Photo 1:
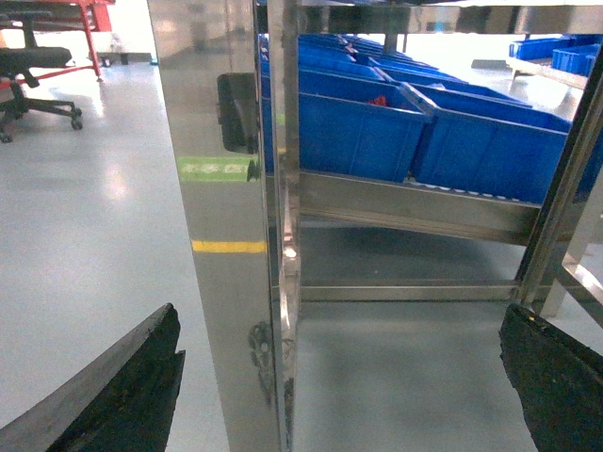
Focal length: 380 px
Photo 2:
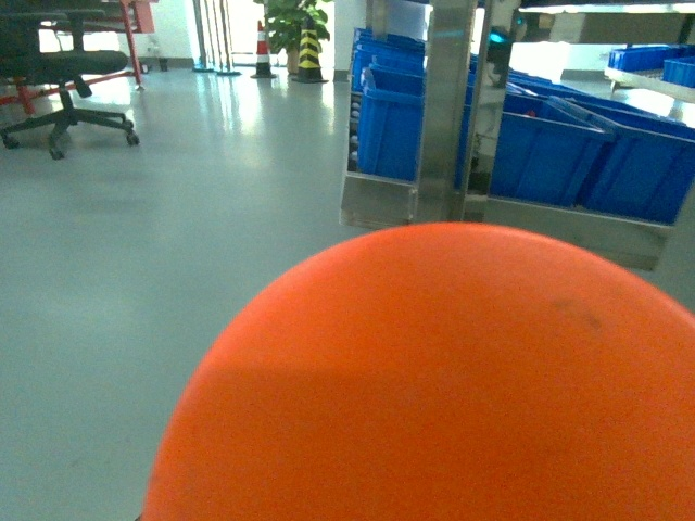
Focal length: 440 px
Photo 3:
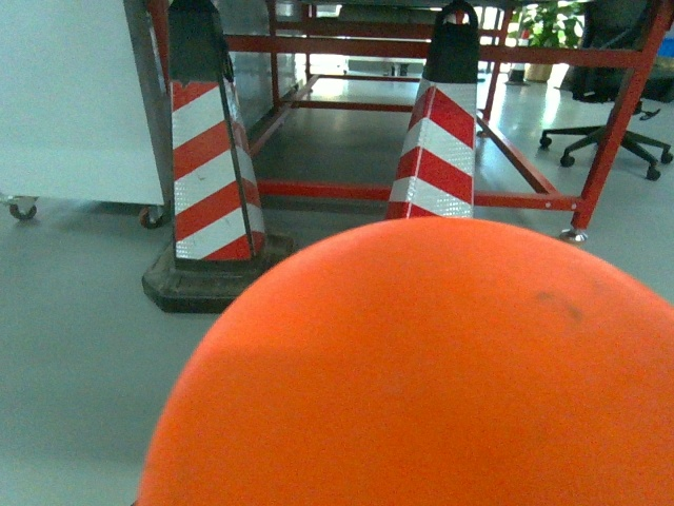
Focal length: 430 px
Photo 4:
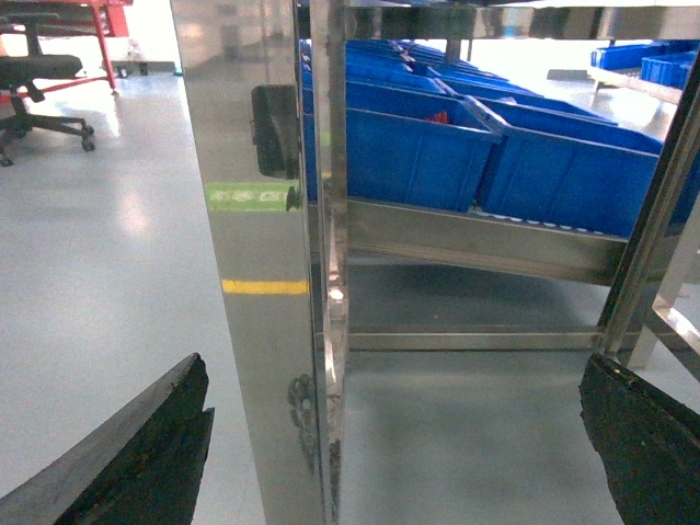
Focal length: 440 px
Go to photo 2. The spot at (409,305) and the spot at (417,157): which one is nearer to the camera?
The spot at (409,305)
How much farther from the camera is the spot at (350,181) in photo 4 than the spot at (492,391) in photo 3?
78 cm
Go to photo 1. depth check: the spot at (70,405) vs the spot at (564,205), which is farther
The spot at (564,205)
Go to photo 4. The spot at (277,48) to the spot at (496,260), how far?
80 cm
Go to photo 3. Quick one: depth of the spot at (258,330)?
8 cm
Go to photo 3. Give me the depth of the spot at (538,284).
8 cm
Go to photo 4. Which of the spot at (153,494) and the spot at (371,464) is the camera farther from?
The spot at (371,464)
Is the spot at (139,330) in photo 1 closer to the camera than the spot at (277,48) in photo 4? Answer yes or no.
Yes
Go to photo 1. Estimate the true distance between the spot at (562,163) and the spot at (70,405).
90 cm
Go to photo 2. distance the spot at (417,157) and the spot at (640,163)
47 cm
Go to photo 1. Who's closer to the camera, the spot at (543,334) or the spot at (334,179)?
The spot at (543,334)
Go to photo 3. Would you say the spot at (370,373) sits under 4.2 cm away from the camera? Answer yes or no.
No
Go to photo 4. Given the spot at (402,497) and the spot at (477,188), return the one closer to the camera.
The spot at (402,497)
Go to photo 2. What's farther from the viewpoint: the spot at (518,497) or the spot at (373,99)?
The spot at (373,99)
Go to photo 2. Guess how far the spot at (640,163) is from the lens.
87 cm
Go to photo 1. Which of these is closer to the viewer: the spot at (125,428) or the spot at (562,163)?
The spot at (125,428)
